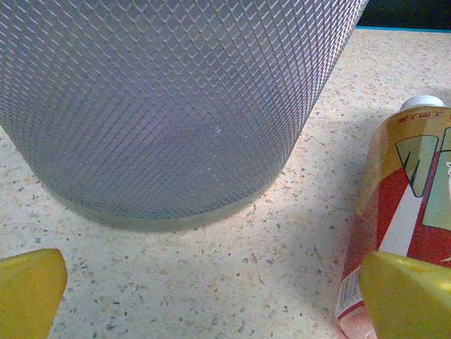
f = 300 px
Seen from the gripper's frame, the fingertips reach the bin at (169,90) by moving 1.5 cm left, 4.8 cm up and 3.2 cm forward.
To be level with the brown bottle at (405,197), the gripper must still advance 5.2 cm.
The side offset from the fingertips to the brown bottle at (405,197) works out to 9.4 cm right.
